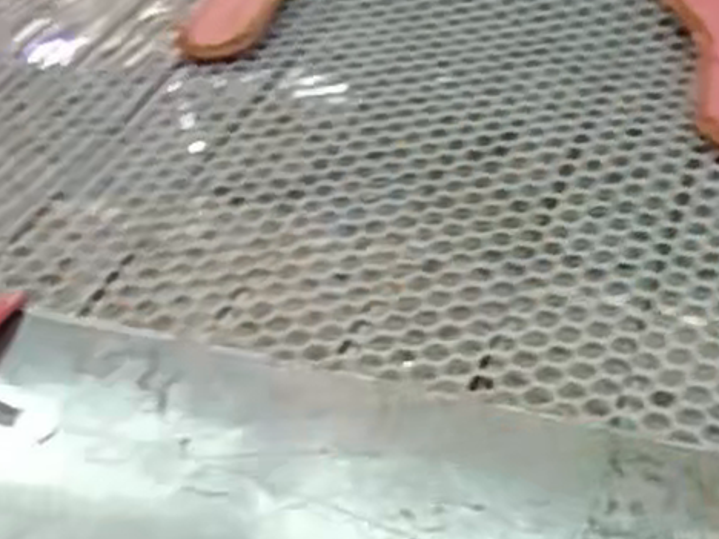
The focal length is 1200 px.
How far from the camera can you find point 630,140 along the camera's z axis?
0.660 m

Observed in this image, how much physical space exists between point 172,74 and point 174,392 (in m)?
0.297

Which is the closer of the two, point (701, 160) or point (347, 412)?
point (347, 412)

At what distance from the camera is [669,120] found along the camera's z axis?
2.218 ft

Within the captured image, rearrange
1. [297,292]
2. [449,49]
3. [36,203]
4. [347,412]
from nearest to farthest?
[347,412], [297,292], [36,203], [449,49]

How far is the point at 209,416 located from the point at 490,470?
0.117 metres

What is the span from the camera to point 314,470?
0.470 meters

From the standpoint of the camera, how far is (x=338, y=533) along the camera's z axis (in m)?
0.451

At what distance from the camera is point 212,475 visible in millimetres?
474

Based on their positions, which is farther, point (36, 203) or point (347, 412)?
point (36, 203)

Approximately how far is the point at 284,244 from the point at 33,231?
12.9cm

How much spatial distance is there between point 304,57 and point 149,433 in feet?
1.075

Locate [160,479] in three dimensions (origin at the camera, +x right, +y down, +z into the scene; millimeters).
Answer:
(-76, 81, 479)

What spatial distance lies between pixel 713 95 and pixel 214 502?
372 mm

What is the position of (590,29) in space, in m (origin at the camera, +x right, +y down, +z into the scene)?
(0.146, -0.152, 0.746)

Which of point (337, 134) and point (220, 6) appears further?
point (220, 6)

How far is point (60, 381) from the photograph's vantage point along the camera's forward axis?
0.518m

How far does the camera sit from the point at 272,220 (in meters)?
0.636

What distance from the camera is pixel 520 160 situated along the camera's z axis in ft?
2.141

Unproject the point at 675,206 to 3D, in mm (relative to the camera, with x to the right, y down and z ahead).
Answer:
(166, -33, 615)

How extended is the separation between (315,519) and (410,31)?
1.310 feet

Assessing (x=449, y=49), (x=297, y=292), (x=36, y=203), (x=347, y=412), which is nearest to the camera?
(x=347, y=412)

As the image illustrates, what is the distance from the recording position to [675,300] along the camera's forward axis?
559 mm
